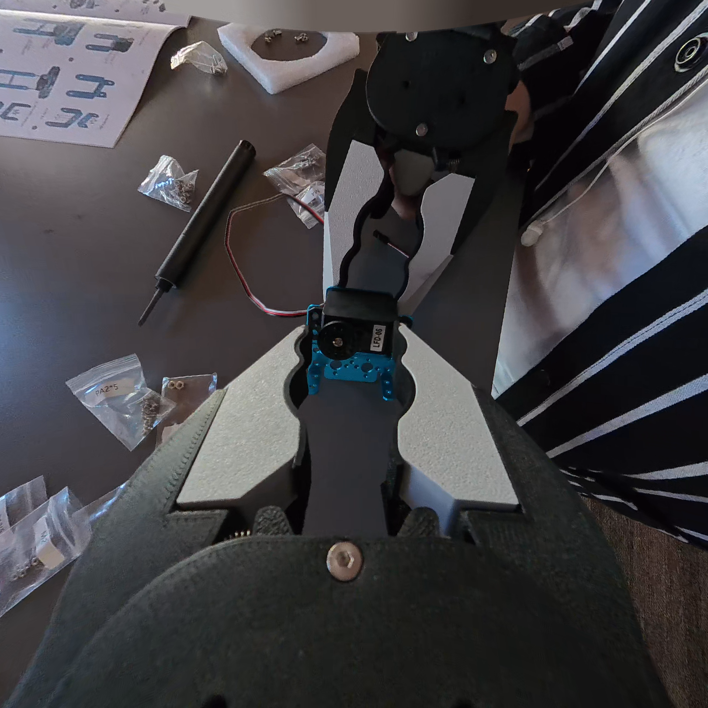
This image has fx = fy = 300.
1. how far between pixel (436, 511) and pixel (165, 129)
(in inches)
Roughly 16.2 inches in a straight line.
2. Tell me the distance from the viewpoint to pixel (450, 197). (in inches)
About 6.6 inches from the camera.
3. Could you check if pixel (330, 265) is closer to the camera than 4 inches?
no
4. Calculate the distance from pixel (244, 516) to pixel (330, 265). (in inches)
Close to 6.0 inches.
5. How far away from the viewer does pixel (694, 674) sit (inches)?
37.4 inches from the camera.
